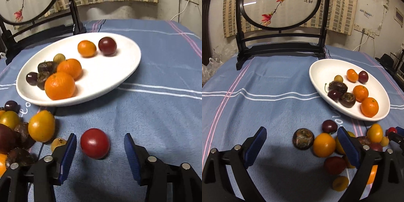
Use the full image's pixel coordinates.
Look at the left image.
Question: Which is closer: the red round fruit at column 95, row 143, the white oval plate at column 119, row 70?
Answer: red round fruit

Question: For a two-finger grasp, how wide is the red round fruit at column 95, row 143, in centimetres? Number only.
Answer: 3

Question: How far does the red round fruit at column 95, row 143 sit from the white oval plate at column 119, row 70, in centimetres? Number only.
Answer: 14

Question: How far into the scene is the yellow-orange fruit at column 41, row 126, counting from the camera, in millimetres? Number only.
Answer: 126

